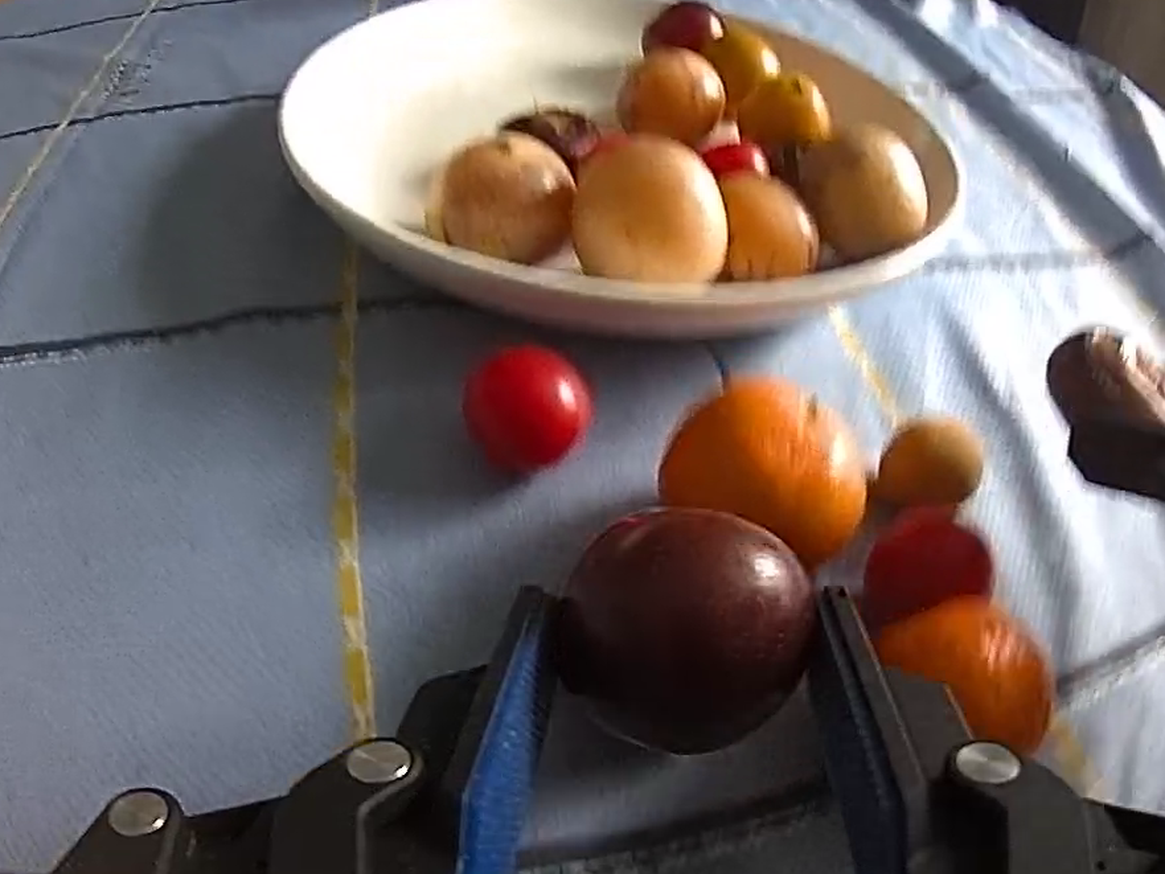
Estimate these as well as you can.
<question>If the dark red fruit at (688, 615) stays put, does the white oval ceramic dish at (372, 114) need a nudge closer to the camera or farther from the camera to meet it?</question>
<answer>closer</answer>
<question>Is the red tomato at (526, 401) too wide for fingers limited to a 1.3 centimeters opening?</question>
<answer>yep</answer>
<question>Moving the dark red fruit at (688, 615) toward the white oval ceramic dish at (372, 114): is that a move to the left or to the right in this view?</question>
<answer>left</answer>
<question>To get to the red tomato at (526, 401), does the dark red fruit at (688, 615) need to travel up or down in the frame?</question>
<answer>up</answer>
<question>Toward the red tomato at (526, 401): does the dark red fruit at (688, 615) go closer to the camera or farther from the camera?</question>
<answer>farther</answer>
<question>Hey, can you tell me if the dark red fruit at (688, 615) is wider than 5 centimeters?</question>
<answer>nope</answer>
<question>Relative to the red tomato at (526, 401), is the white oval ceramic dish at (372, 114) up or down in the image?</question>
<answer>up</answer>
